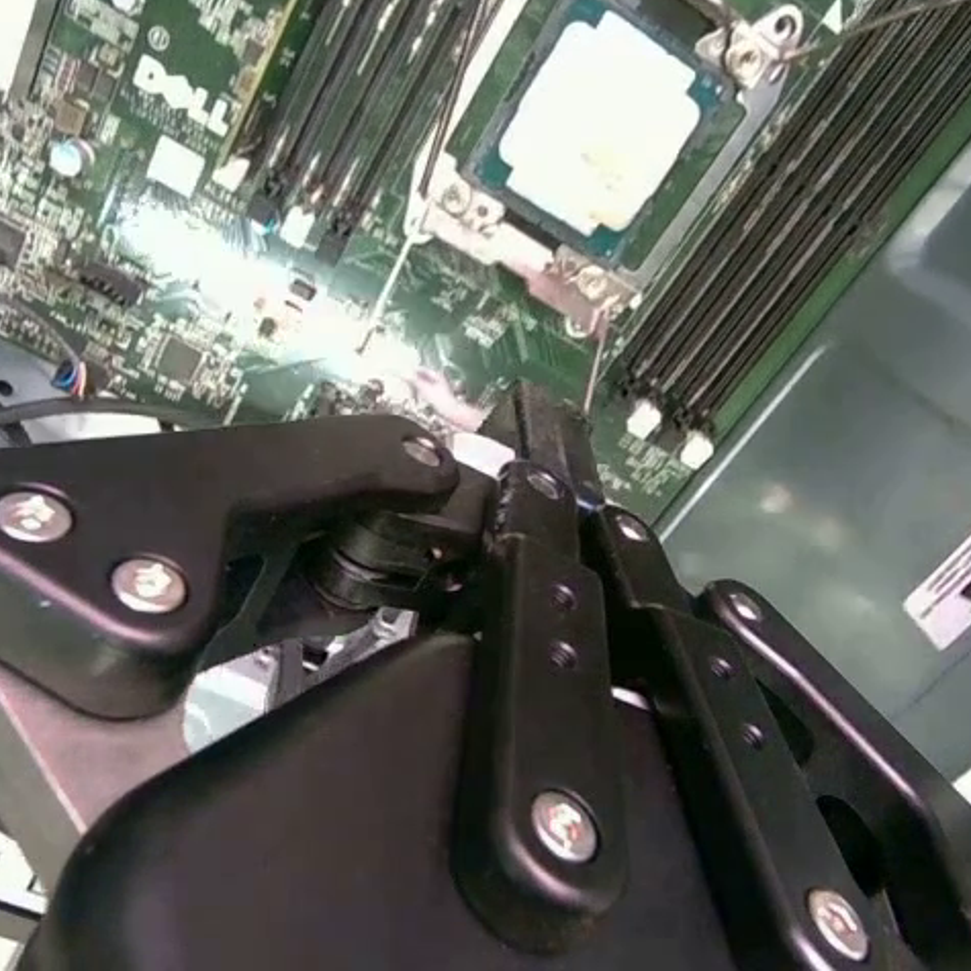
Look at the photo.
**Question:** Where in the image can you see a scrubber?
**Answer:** This photo doesn't show any scrubber.

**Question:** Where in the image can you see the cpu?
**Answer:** <618, 123>

